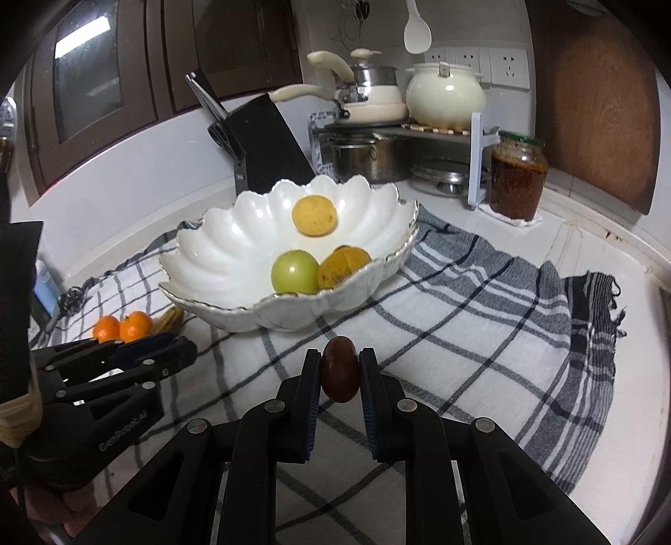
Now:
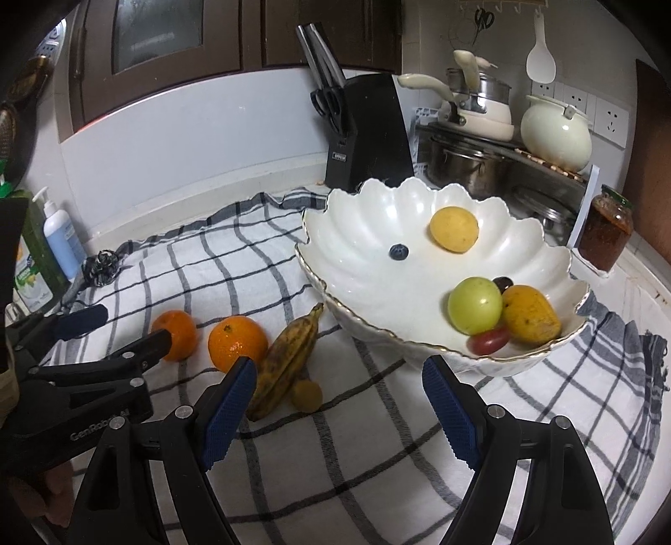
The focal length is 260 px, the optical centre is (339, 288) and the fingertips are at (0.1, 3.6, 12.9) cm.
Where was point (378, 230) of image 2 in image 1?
[251, 233]
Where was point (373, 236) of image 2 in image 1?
[247, 238]
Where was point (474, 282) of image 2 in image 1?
[288, 255]
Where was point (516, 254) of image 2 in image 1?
[377, 222]
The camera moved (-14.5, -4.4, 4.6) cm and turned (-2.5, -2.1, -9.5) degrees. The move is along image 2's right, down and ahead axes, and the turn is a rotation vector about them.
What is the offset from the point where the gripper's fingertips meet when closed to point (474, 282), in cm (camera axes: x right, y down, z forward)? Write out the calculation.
Same point in image 1: (288, 255)
Lens distortion: too large to triangulate
Depth: about 19.0 cm
Right of the camera: about 11.0 cm
Down from the camera: about -0.4 cm
From the fingertips = (right, down, depth) - fingertips = (11.0, -0.4, 19.0) - (0.1, 3.6, 12.9) = (10.9, -4.0, 6.1) cm
If I closed now, would that point be between the fingertips? no
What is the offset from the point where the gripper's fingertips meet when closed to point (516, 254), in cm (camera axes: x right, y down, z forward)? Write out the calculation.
Same point in image 1: (377, 222)
Lens distortion: too large to triangulate
Depth: about 26.4 cm
Right of the camera: about 21.8 cm
Down from the camera: about -4.1 cm
From the fingertips = (right, down, depth) - fingertips = (21.8, -4.1, 26.4) - (0.1, 3.6, 12.9) = (21.7, -7.7, 13.5) cm
If I closed now, would that point be between the fingertips? no
